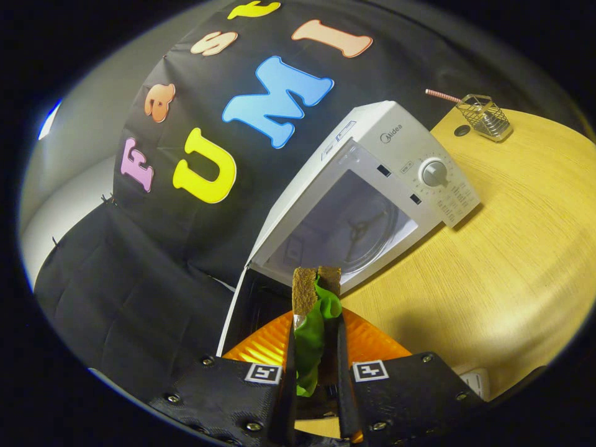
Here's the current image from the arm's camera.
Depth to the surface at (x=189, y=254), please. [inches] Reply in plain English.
Maybe 38.3 inches.
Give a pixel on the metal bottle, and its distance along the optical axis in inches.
I don't see the metal bottle anywhere in the frame.
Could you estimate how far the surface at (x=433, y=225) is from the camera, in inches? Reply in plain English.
11.3 inches, roughly.
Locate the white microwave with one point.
(x=374, y=180)
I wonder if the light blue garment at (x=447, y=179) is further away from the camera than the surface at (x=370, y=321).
I don't see the light blue garment anywhere in the frame.
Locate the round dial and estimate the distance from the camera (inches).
(x=434, y=173), 8.5 inches
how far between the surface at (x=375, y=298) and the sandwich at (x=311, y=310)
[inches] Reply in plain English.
Around 12.3 inches.
